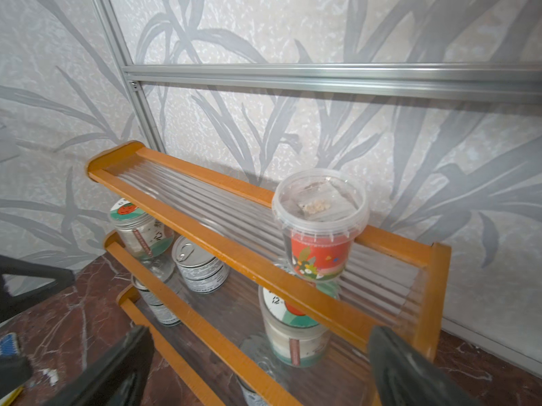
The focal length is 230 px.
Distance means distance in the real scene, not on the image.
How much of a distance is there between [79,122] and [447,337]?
0.928 meters

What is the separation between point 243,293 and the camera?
13.37 inches

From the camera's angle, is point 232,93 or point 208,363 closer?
point 208,363

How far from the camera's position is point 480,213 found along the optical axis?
34.9cm

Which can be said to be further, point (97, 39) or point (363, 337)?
point (97, 39)

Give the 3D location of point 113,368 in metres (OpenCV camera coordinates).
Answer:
(-0.051, 0.050, 0.071)

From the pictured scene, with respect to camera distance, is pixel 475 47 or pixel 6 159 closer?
pixel 475 47

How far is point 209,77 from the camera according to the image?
1.462ft

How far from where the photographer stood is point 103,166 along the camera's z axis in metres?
0.385

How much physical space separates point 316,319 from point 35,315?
27.31 inches

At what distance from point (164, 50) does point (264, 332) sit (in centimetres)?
59.1

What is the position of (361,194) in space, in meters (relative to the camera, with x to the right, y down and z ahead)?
(0.064, -0.006, 0.168)

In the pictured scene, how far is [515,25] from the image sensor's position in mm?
244

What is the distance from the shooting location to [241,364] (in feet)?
0.876

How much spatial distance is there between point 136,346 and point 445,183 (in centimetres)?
41.7

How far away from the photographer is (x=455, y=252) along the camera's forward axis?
396mm

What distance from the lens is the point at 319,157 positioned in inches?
17.64

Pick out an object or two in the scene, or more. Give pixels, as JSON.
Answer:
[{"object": "clear lidded cup", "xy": [319, 225]}]
